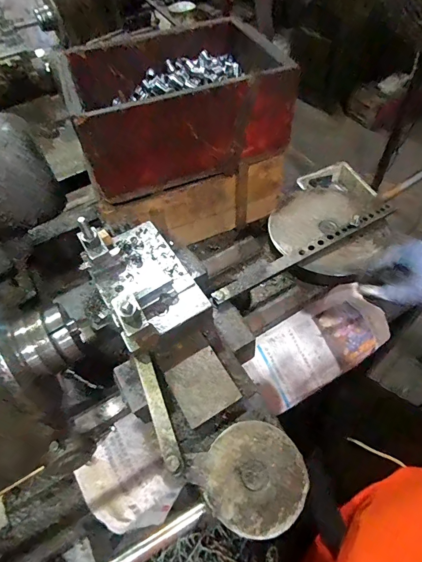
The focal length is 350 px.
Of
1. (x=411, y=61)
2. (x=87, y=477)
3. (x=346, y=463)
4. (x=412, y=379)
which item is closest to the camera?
(x=87, y=477)

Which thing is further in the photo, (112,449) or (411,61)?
(411,61)

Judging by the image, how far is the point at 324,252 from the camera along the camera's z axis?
537mm

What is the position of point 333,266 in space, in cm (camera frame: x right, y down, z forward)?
(18.2, -2.1, 52.8)

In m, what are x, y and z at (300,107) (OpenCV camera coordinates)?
(0.606, -1.179, 2.358)

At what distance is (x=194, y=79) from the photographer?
0.622m

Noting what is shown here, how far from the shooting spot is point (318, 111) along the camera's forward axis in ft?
7.610

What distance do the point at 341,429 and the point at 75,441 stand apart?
0.413m

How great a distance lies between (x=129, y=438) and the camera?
1.714 feet

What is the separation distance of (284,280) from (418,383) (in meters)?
1.008

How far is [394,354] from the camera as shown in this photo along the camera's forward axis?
4.240ft

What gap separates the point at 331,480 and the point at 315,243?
0.366 meters

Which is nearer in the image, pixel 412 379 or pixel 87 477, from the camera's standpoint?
pixel 87 477

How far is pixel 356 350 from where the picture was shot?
59.8 centimetres

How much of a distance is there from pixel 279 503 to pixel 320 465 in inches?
10.42

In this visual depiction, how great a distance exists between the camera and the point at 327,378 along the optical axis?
57.7 cm

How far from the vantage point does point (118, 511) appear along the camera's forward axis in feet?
1.727

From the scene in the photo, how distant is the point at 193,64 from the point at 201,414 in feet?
1.967

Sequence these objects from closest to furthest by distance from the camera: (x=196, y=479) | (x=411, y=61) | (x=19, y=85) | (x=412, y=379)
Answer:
(x=196, y=479)
(x=19, y=85)
(x=412, y=379)
(x=411, y=61)

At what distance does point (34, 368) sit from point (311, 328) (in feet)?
1.363

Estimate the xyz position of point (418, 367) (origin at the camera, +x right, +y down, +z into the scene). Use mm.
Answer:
(733, 306, 1269)

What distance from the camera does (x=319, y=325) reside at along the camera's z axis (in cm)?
59.6

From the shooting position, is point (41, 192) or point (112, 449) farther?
point (41, 192)
